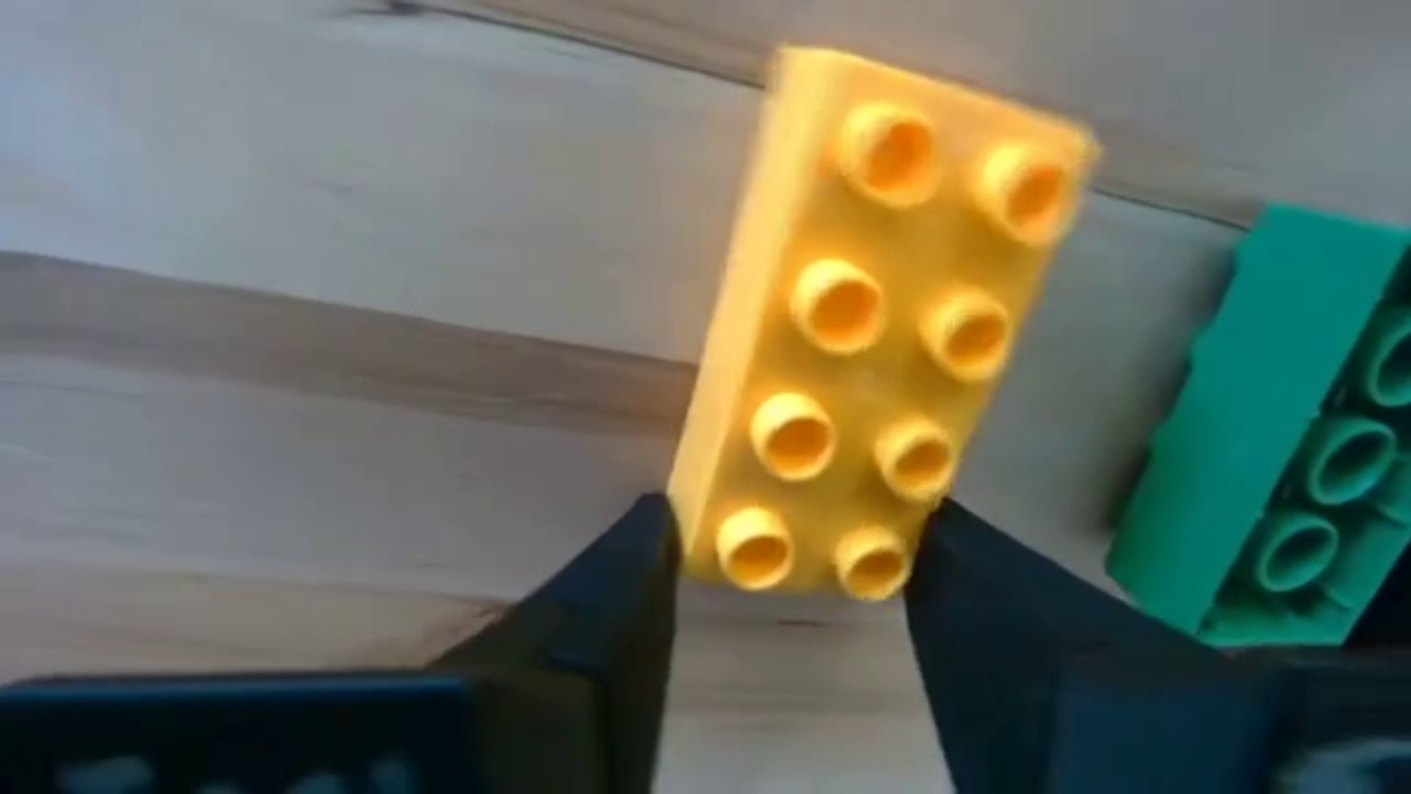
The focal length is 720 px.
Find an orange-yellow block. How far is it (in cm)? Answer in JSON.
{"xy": [913, 195], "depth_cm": 7.3}
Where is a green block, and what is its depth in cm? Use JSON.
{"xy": [1266, 517], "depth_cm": 9.5}
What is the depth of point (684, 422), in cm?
9.3
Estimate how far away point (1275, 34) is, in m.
0.09
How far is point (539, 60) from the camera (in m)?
0.07
